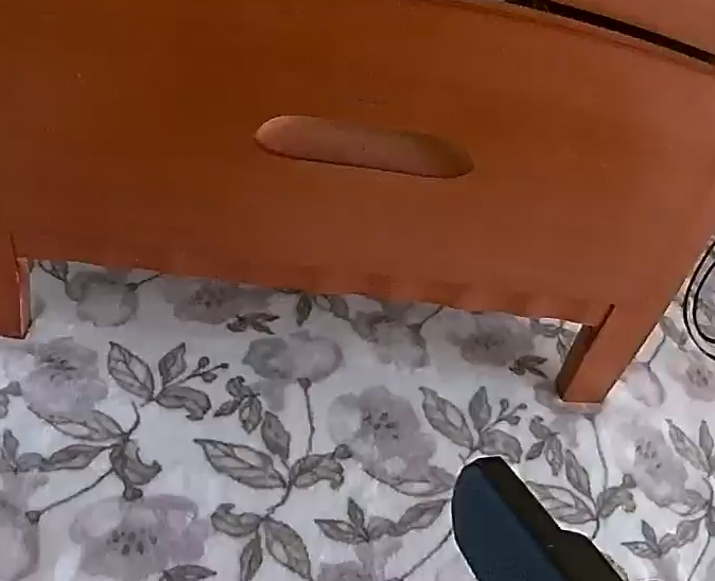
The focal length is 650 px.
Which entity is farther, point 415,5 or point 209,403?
point 209,403

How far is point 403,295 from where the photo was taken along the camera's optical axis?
0.385 meters

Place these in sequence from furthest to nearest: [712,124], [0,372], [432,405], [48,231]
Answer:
[432,405]
[0,372]
[48,231]
[712,124]

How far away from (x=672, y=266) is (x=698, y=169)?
3.25 inches

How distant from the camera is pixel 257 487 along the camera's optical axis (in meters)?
0.378

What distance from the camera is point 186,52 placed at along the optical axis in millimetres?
259

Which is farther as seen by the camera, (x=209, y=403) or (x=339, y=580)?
(x=209, y=403)

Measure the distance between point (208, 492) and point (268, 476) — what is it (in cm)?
3.9

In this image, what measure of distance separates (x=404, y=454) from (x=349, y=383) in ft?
0.212

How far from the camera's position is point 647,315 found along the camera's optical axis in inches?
16.67

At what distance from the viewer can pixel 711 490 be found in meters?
0.447

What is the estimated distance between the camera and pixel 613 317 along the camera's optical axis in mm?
420

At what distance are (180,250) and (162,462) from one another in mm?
131

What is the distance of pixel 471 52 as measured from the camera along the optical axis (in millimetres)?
269

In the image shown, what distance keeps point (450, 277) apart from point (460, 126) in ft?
0.331

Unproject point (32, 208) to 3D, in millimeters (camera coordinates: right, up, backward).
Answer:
(-175, 45, -321)

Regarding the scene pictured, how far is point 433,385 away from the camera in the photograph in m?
0.464

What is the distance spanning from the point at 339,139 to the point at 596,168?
13.2cm

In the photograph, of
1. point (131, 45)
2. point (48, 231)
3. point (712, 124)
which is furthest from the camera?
point (48, 231)

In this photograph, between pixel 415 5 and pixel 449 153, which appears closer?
pixel 415 5

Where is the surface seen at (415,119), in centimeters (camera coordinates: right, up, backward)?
(2.9, 7.7, -29.1)

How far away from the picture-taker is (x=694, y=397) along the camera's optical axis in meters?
0.517

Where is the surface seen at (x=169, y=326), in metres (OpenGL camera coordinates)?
(-0.133, -0.026, -0.449)
